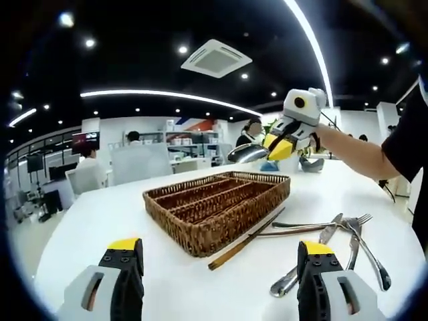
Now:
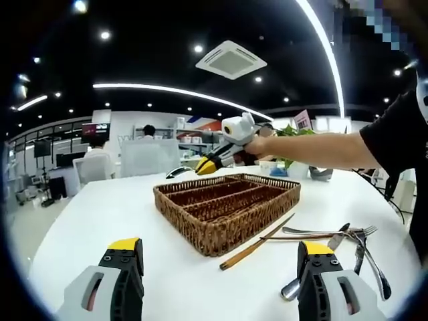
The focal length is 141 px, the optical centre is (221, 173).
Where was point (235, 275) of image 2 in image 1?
[224, 274]
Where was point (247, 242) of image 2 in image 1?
[236, 240]
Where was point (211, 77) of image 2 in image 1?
[197, 77]
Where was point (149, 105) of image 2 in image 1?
[137, 110]
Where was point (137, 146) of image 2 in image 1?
[127, 152]
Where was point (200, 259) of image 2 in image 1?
[189, 260]
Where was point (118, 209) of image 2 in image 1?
[111, 217]
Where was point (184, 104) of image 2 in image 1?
[172, 106]
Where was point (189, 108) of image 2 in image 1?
[177, 110]
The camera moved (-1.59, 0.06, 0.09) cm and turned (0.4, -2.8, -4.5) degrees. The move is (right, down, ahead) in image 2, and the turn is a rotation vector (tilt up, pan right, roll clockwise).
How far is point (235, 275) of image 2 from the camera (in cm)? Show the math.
Same point in image 1: (224, 274)
Lens distortion: too large to triangulate
Depth ≈ 13.2 cm
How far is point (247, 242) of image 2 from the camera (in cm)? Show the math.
Same point in image 1: (236, 240)
Lens distortion: too large to triangulate
Depth ≈ 19.9 cm
